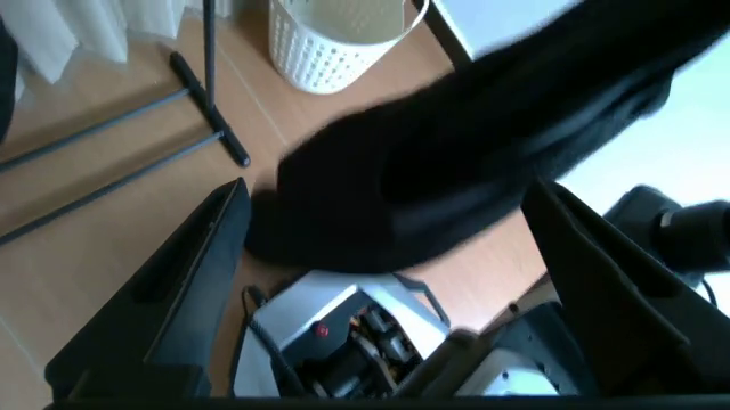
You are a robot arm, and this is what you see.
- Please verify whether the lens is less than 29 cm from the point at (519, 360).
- Nope
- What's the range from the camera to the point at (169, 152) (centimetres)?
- 110.6 cm
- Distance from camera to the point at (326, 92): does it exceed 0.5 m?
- Yep
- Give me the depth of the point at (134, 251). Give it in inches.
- 39.9 in
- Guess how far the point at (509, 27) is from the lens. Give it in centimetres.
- 136.6 cm
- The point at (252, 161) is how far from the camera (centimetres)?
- 119.3 cm
